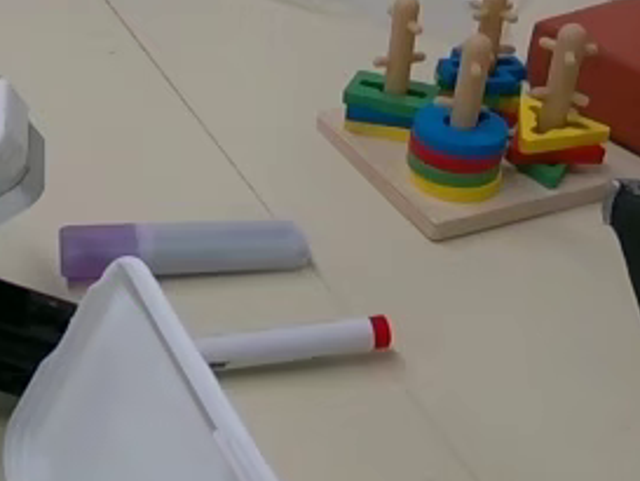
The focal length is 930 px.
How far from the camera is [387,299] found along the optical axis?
1.416 feet

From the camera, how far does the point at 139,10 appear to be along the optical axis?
0.690 m

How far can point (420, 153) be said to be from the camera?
48.4 centimetres

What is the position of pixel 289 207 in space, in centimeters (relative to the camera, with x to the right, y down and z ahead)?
(-1.7, -1.7, 48.7)

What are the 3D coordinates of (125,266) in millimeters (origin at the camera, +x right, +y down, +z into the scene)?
(-58, 8, 275)

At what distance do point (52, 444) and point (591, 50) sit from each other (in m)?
0.349

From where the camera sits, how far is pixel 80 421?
287 millimetres

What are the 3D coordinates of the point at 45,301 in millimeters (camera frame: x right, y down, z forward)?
(-104, 24, 347)

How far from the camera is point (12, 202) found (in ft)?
0.940

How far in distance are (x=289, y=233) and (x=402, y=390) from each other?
96mm

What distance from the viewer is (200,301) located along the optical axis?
1.361 ft

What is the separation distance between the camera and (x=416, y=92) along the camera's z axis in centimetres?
53.7

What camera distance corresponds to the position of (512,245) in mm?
480

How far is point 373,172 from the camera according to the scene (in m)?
0.506
